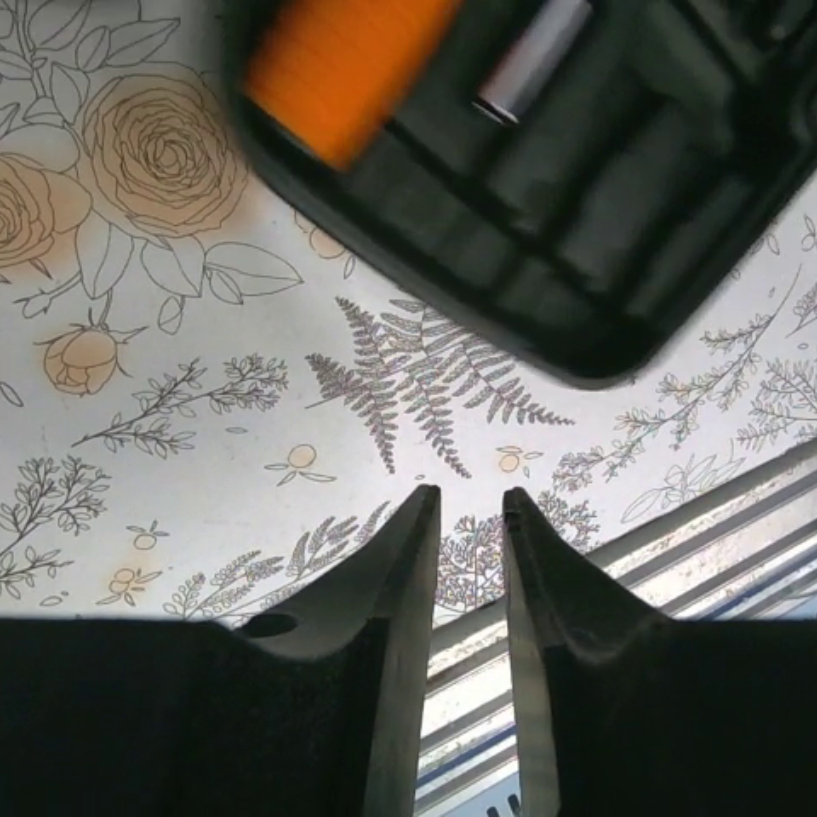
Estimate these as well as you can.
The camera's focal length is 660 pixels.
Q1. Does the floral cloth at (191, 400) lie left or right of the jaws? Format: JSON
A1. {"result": "left"}

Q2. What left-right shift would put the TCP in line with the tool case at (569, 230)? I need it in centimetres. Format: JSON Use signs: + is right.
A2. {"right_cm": 2.8}

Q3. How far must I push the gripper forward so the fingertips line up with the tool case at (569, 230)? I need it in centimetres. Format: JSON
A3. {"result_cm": 7.6}

